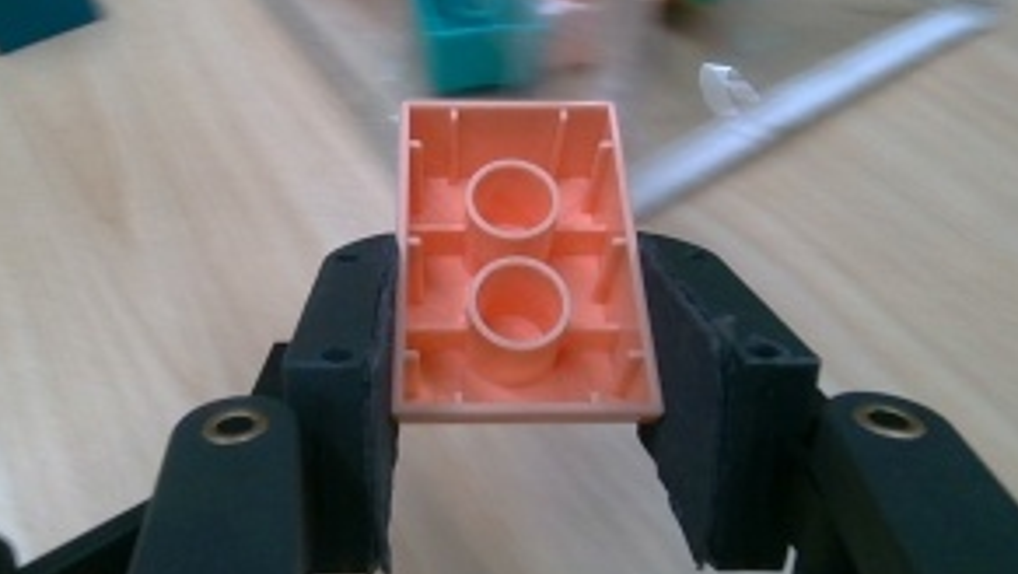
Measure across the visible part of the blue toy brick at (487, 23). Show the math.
Real span: about 3.4 cm
Endpoints: (416, 32), (541, 18)
Span in the image = sqrt((541 - 416)^2 + (32 - 18)^2) = 126 px
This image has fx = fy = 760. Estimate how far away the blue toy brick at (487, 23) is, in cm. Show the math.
Distance = focal length * real span / span in the image = 760 * 3.4 / 126 = 20.5 cm
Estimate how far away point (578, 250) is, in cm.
9.7
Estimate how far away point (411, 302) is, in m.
0.095
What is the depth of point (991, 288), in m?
0.181
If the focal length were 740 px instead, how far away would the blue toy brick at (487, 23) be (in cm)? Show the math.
Distance = focal length * real span / span in the image = 740 * 3.4 / 126 = 20.0 cm
